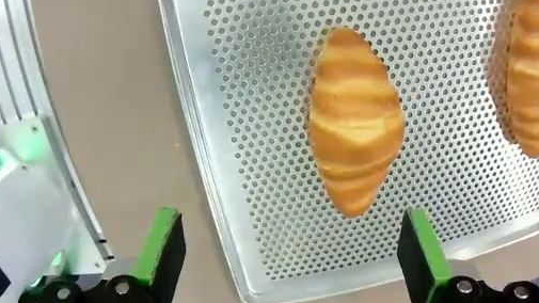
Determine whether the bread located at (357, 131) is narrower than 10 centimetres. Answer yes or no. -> Yes.
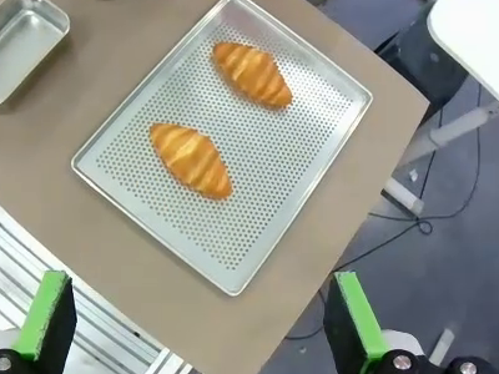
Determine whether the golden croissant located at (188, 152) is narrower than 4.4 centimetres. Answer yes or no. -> No.
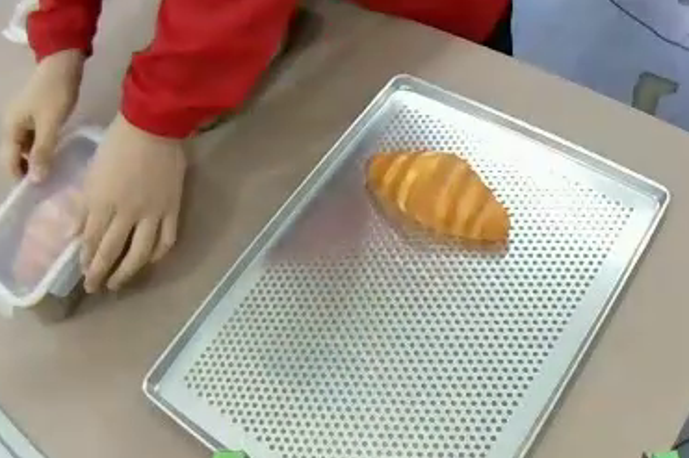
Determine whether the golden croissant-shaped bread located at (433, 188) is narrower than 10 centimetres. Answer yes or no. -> Yes.
